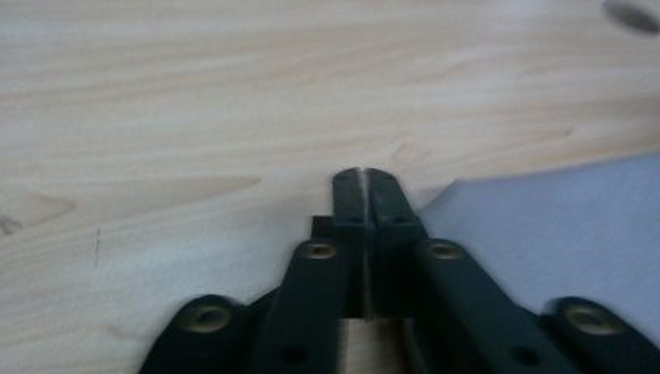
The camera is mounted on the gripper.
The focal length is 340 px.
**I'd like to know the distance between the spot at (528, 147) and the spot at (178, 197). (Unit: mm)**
about 177 millimeters

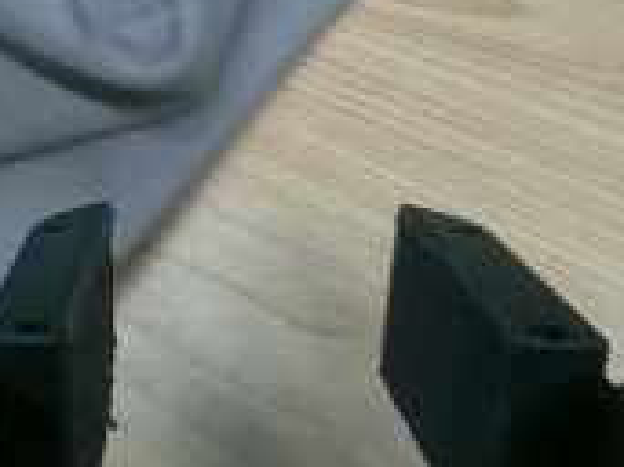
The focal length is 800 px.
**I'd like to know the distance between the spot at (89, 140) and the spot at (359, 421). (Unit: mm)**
about 75 millimeters

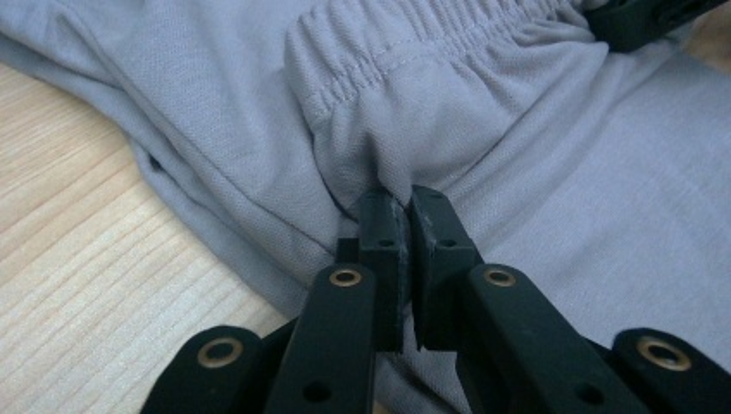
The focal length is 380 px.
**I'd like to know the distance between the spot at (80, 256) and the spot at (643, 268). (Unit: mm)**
about 165 millimeters

